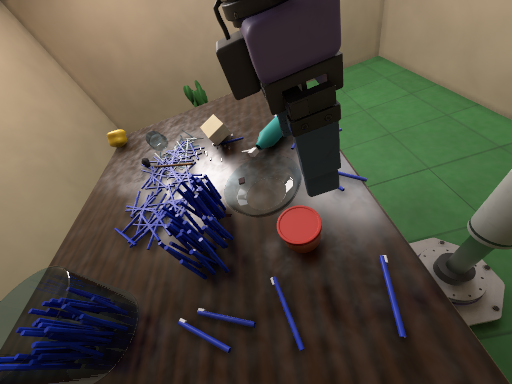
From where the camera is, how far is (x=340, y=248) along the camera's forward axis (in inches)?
17.32

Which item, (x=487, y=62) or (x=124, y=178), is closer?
(x=124, y=178)

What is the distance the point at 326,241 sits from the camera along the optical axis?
45.9cm

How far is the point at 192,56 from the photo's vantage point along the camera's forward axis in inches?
87.45

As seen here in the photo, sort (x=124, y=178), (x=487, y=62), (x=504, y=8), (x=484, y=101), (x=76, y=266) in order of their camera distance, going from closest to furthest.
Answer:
(x=76, y=266) < (x=124, y=178) < (x=504, y=8) < (x=487, y=62) < (x=484, y=101)

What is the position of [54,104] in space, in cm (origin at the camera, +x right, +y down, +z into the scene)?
(-189.7, -82.4, 193.5)

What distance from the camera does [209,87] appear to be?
246.7 cm

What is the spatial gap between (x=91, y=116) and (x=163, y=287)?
265.6cm

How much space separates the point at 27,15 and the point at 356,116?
3.087 m

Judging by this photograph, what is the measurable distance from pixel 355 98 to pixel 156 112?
231.3 centimetres

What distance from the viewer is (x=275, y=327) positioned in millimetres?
385

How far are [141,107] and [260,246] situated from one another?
273.5 cm

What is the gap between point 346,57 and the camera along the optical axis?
7.981 ft

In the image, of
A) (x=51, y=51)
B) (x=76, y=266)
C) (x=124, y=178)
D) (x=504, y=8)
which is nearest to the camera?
(x=76, y=266)

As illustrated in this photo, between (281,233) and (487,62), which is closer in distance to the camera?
(281,233)

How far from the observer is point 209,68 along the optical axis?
7.624ft

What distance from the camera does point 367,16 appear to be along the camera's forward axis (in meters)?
2.176

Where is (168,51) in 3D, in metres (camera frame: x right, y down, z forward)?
(-0.920, -1.478, 2.161)

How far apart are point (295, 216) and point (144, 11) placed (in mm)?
2538

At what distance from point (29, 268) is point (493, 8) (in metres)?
3.427

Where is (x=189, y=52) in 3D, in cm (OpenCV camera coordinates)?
(-70.9, -148.8, 219.2)

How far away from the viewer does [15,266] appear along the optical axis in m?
1.333

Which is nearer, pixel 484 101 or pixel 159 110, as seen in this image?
pixel 484 101
